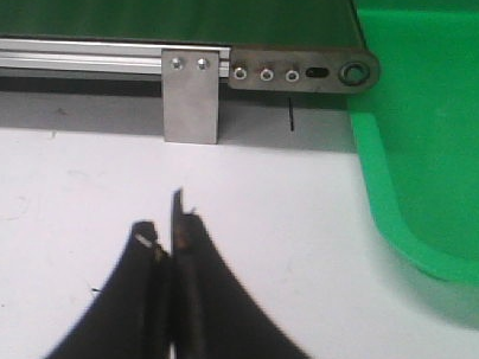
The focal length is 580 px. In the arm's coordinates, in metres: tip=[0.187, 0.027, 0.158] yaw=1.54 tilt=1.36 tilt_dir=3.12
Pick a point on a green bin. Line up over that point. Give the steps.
Green bin: pixel (458, 141)
Where the gripper would land: below the picture
Gap right in the picture: about 0.175 m
Gap up in the picture: about 0.215 m
Picture right, in the arm's axes = (cos(yaw), sin(yaw)) = (cos(1.54), sin(1.54)) = (0.031, 1.000)
Picture up, in the arm's axes = (-sin(yaw), cos(yaw)) = (-1.000, 0.031)
Move = gap right * picture right + gap up * picture up = 0.175 * (0.031, 1.000) + 0.215 * (-1.000, 0.031) = (-0.210, 0.182) m
Target = tip + move = (0.187, 0.027) + (-0.210, 0.182) = (-0.023, 0.209) m
Length of the move = sqrt((-0.210)^2 + 0.182^2) = 0.278 m
Lined up before the move (within 0.02 m)? 0.278 >= 0.02, so no
